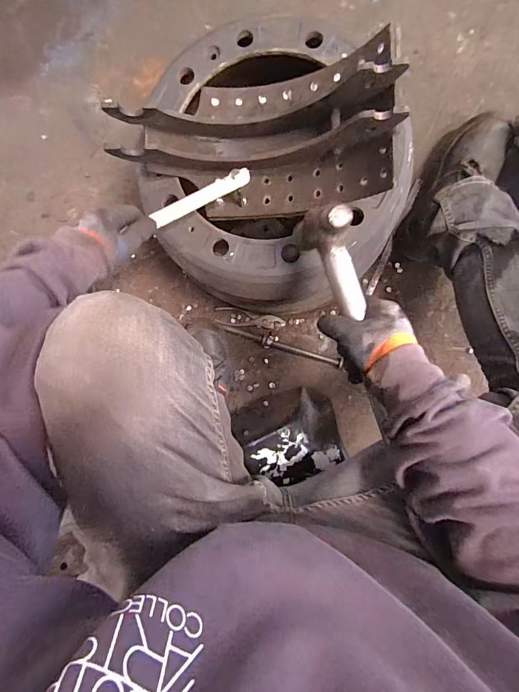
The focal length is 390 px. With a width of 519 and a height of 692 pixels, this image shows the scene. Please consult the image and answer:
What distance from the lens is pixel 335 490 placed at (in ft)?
1.60

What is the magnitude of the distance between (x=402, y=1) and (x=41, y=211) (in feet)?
3.00

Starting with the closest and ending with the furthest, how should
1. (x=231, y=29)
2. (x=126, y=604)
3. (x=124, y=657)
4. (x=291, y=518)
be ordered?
(x=124, y=657), (x=126, y=604), (x=291, y=518), (x=231, y=29)

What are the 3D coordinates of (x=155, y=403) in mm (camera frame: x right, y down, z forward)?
(-83, 44, 306)

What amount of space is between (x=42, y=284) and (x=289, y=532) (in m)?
0.33

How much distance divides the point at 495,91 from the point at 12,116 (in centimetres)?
107.4

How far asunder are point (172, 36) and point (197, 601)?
1056 mm

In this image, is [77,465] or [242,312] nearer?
[77,465]

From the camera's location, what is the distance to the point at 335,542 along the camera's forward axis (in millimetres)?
388

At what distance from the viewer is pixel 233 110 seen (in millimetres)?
566

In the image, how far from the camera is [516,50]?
751 mm

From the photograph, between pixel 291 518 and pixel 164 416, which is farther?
pixel 291 518

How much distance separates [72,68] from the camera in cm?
84.0

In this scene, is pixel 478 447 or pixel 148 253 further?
pixel 148 253

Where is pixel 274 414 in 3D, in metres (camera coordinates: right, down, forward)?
(0.029, 0.139, 0.819)

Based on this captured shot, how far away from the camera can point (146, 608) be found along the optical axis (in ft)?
0.79

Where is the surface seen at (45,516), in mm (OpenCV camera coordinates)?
(-177, 139, 327)

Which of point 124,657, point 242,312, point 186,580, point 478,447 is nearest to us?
point 124,657

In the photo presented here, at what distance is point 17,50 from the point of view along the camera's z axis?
33.87 inches

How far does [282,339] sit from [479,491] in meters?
0.48

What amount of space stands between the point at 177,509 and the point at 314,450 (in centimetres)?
29.0

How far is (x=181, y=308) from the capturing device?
0.83 meters

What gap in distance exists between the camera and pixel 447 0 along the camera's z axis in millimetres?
757
